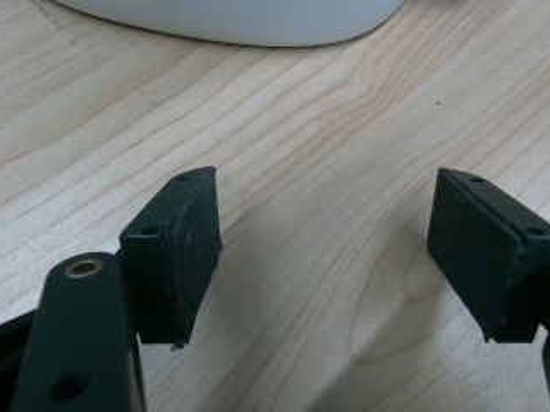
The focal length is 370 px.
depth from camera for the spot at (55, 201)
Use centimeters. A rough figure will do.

It's about 12 cm away.

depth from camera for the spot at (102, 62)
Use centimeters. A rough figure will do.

It's about 14 cm away.

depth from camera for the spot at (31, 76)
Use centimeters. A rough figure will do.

It's about 14 cm away.

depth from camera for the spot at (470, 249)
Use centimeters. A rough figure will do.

It's about 7 cm away.

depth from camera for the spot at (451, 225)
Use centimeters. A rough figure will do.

It's about 8 cm away.

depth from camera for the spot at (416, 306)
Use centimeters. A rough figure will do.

It's about 10 cm away.

